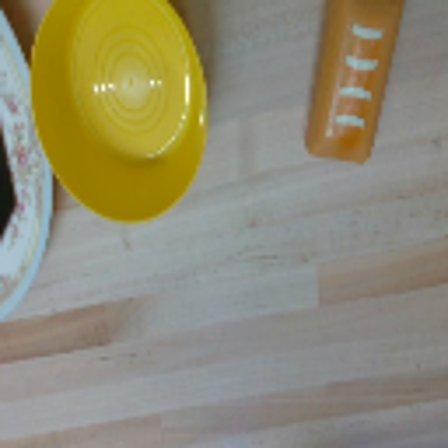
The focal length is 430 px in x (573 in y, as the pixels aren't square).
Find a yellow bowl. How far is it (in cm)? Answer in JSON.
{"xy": [120, 106], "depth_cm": 30.9}
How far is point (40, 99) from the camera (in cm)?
27.6
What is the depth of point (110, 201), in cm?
29.2
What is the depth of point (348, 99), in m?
0.293
